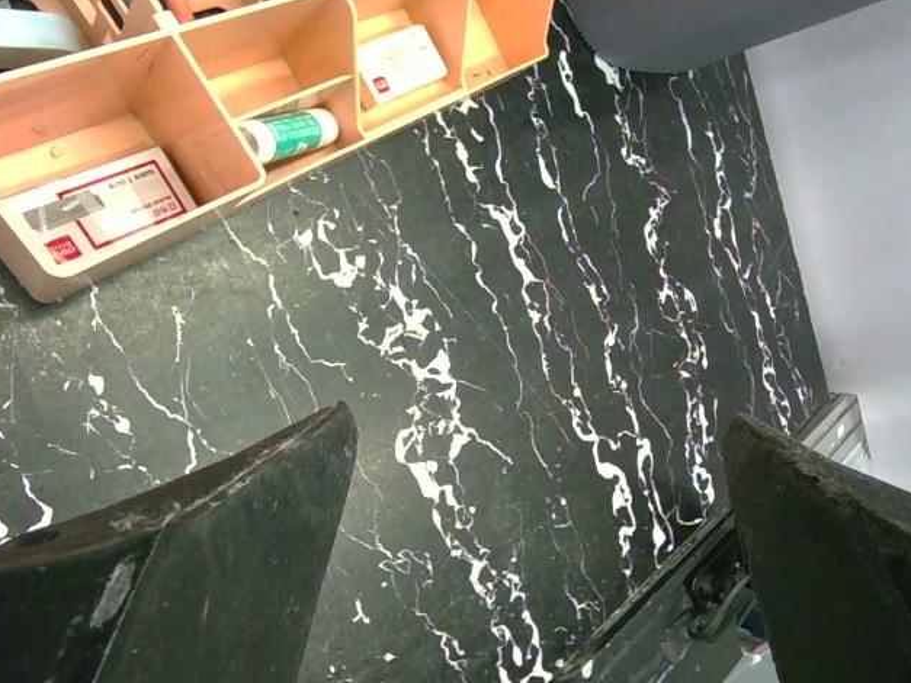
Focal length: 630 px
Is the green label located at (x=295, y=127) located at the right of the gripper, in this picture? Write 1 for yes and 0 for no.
0
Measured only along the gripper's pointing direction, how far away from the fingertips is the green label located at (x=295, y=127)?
7.3 in.
